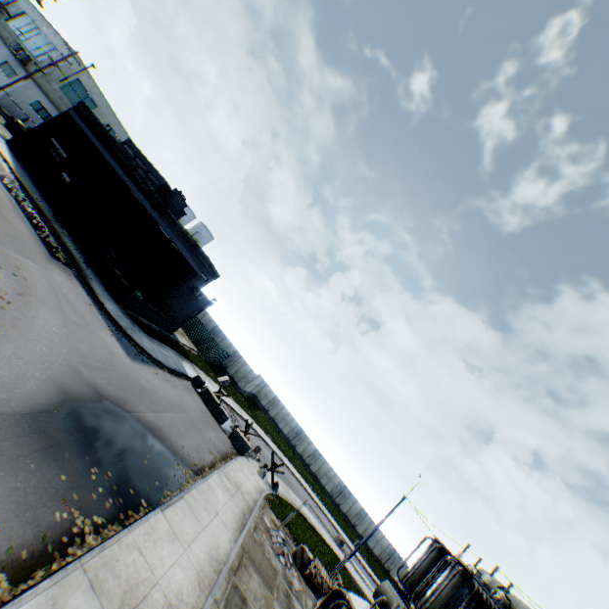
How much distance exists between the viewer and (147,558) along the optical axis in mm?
7953

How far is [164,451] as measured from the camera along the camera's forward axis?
13.2 metres

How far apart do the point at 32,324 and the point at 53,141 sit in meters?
24.1

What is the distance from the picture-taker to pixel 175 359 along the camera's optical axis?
2514 centimetres

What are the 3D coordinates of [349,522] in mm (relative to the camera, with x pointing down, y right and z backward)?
(33827, 6795, -48863)

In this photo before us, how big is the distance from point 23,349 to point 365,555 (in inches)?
1897

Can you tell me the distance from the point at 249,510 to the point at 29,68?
4629 centimetres

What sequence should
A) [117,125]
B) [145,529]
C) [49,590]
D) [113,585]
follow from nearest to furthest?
[49,590]
[113,585]
[145,529]
[117,125]

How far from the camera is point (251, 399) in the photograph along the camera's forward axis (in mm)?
50200

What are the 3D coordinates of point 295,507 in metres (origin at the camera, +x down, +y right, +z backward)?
(16.85, -0.83, -26.06)

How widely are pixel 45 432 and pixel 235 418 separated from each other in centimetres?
2398

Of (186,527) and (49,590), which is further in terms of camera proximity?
(186,527)

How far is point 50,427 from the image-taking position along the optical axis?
27.7 ft

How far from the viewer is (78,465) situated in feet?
27.6

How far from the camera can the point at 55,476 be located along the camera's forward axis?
750 centimetres

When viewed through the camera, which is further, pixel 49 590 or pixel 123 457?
pixel 123 457

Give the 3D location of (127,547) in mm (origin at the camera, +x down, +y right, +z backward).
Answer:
(5927, -4322, -7640)

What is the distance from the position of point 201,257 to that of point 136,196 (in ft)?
21.8

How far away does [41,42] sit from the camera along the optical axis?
3377 centimetres

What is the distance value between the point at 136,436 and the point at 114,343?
6613 millimetres

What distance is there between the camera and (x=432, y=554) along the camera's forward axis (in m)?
15.4

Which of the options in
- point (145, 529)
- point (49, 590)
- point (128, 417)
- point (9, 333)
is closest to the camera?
point (49, 590)

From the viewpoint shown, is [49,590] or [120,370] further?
[120,370]
